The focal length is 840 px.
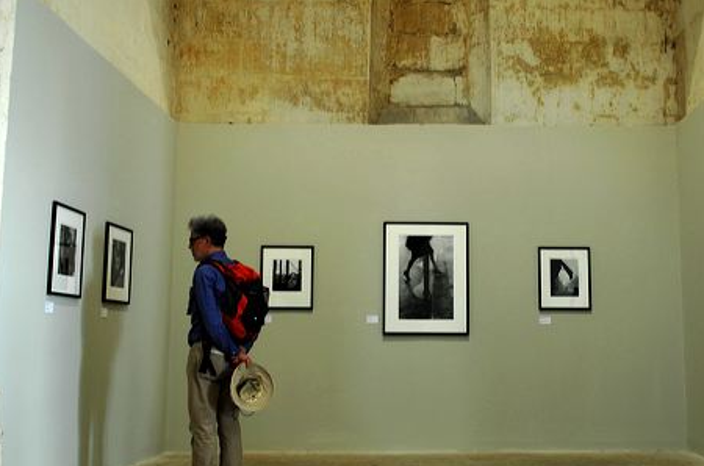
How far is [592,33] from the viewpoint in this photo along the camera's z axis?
28.1 feet

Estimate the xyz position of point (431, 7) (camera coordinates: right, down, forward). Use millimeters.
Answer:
(858, -2446, 9068)

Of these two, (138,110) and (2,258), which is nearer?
(2,258)

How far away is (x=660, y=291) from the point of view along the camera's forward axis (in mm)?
8116

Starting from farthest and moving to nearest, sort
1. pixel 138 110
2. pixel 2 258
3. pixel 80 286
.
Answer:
pixel 138 110 > pixel 80 286 > pixel 2 258

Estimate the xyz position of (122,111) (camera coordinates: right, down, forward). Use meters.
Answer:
(-1.87, -0.99, 6.98)

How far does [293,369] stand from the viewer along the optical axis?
318 inches

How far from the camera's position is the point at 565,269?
26.7 ft

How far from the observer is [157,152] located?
7.86 m

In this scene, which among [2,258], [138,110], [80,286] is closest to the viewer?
[2,258]

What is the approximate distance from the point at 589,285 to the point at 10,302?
5274 mm

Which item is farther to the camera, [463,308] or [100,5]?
[463,308]

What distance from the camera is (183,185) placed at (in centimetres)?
842

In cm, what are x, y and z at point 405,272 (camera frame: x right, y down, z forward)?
(53, 39, 816)

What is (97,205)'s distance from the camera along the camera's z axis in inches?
254

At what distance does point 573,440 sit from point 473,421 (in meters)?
0.97

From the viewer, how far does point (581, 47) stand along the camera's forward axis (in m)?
8.57

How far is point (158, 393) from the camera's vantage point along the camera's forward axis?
7847 millimetres

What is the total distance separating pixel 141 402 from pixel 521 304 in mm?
3637

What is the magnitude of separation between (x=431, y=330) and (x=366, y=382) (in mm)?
789

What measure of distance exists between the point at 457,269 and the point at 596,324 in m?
1.45

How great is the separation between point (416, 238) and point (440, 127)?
3.79 feet
